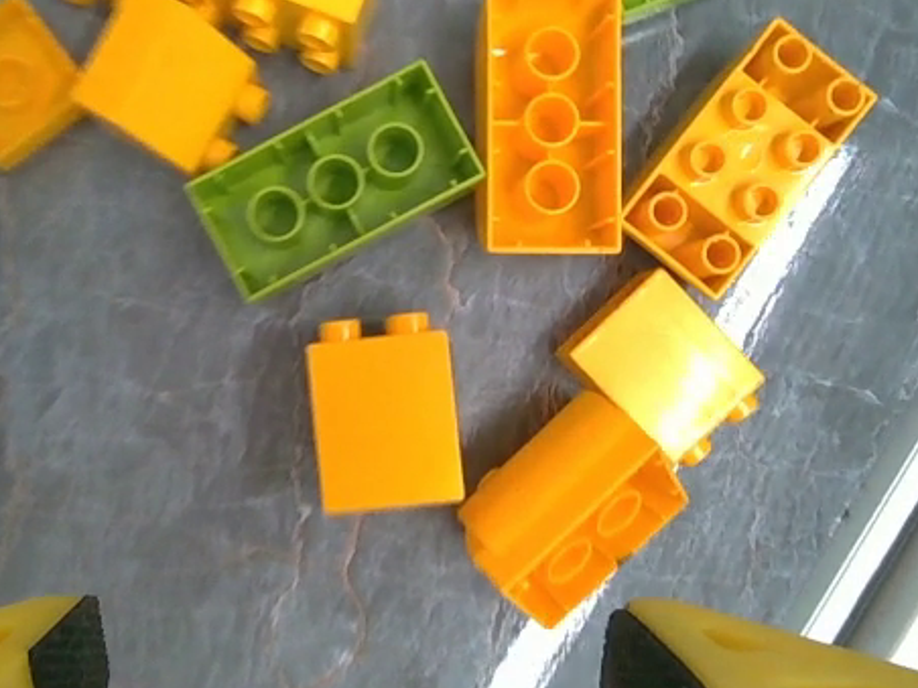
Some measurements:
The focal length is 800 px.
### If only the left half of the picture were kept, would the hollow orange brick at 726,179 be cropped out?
Yes.

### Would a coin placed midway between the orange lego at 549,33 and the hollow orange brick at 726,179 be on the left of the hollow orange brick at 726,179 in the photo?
Yes.

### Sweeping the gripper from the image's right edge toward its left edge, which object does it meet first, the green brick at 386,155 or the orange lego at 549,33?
The orange lego.

